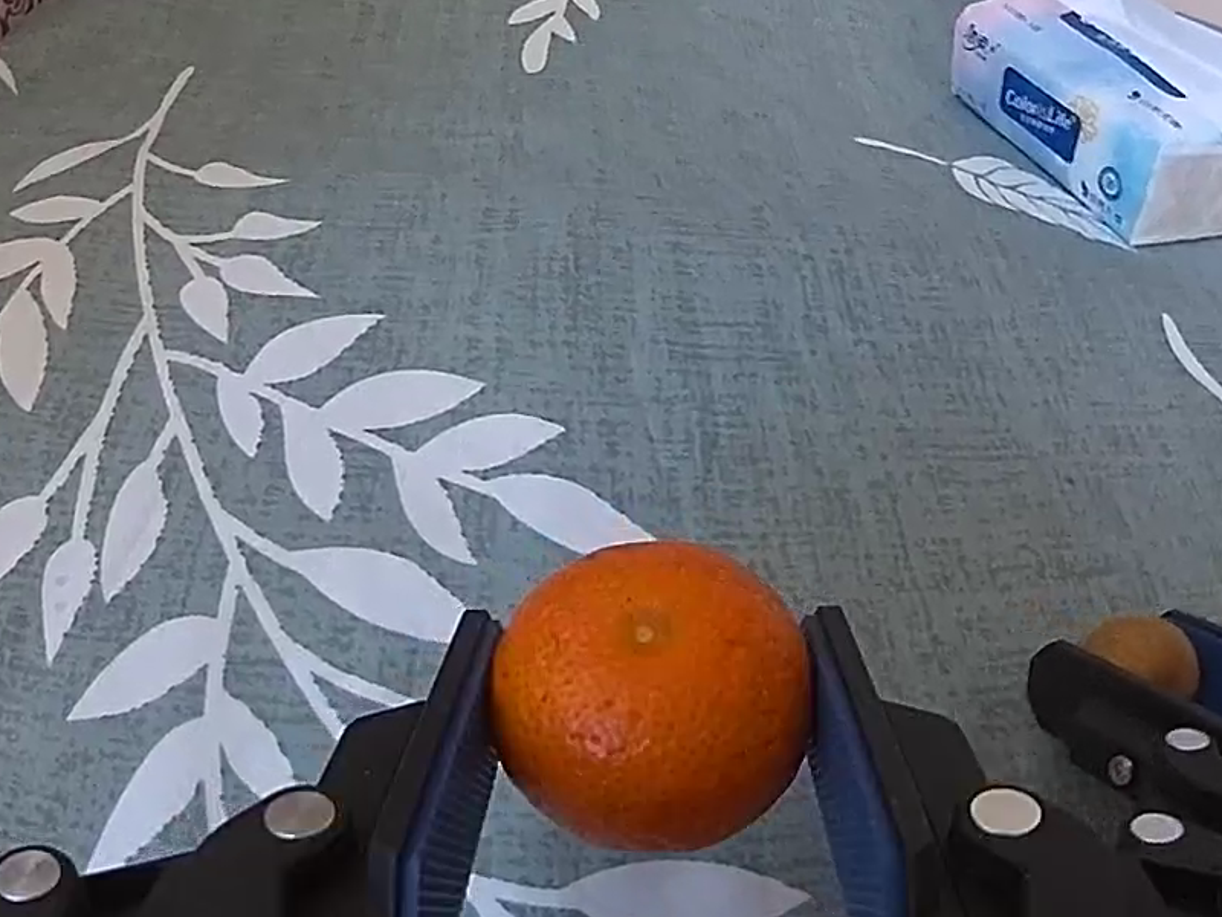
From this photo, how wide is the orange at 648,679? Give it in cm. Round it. 4cm
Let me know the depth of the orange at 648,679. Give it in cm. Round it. 10cm
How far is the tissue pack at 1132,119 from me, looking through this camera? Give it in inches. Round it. 12in
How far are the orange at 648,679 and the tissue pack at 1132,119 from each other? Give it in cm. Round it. 29cm
